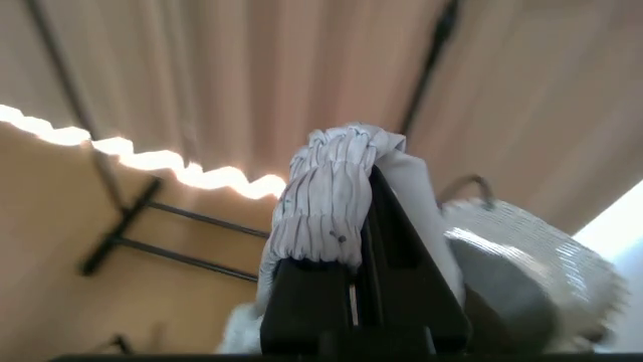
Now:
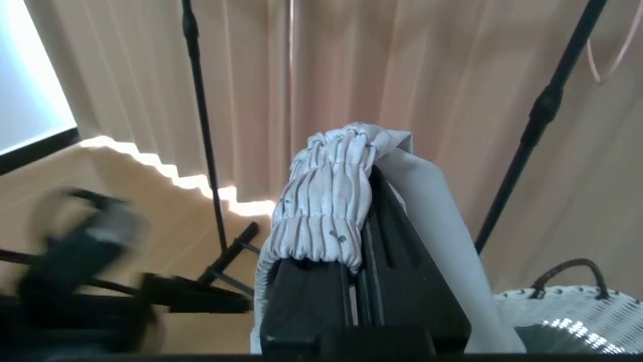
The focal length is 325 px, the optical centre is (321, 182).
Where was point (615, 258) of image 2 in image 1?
[496, 172]
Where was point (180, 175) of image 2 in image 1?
[49, 130]
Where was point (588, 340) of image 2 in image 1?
[476, 244]
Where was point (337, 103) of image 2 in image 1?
[230, 30]
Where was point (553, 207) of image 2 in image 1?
[449, 131]
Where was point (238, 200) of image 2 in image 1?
[131, 153]
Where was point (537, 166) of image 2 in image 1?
[435, 92]
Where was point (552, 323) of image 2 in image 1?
[449, 235]
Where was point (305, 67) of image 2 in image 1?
out of view
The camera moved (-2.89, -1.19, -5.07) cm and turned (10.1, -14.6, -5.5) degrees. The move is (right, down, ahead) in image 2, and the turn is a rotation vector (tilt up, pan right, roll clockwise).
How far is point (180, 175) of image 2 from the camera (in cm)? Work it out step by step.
Same point in image 1: (49, 130)
Lens distortion: too large to triangulate
Depth by eye: about 156.4 cm
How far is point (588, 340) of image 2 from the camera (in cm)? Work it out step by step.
Same point in image 1: (476, 244)
Lens distortion: small
Without the rotation = (476, 244) rotated by (-10.1, 14.6, 5.5) degrees = (597, 348)
Disparity in x = 597 - 588 = 9 px, too small to triangulate
Depth by eye: about 71.0 cm
